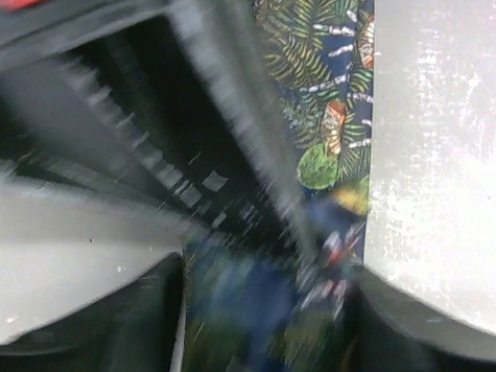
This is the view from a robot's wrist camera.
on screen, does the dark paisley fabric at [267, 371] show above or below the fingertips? below
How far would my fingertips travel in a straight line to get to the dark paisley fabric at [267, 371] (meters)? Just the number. 0.04
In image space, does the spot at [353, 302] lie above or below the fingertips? below
